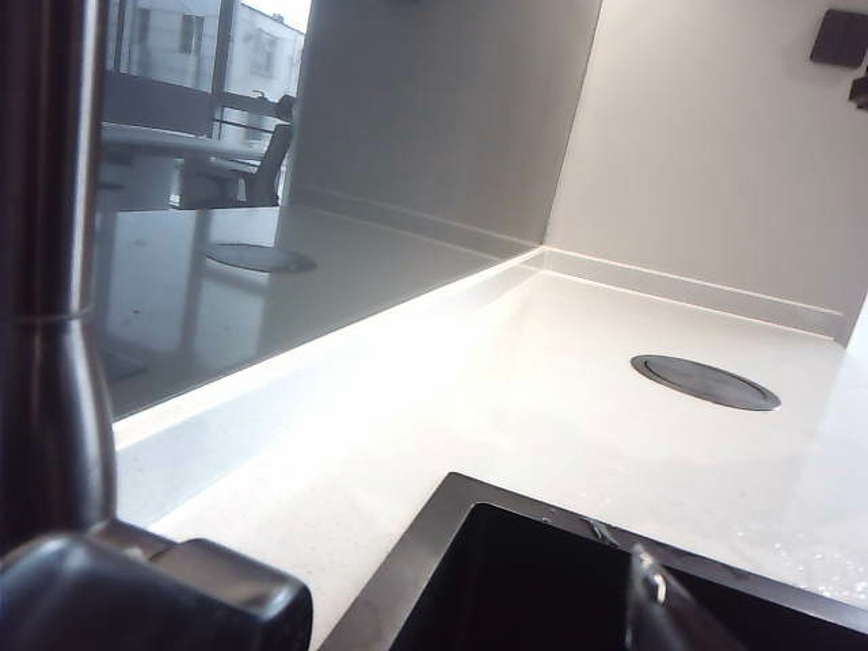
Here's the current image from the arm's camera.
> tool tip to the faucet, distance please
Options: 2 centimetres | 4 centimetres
4 centimetres
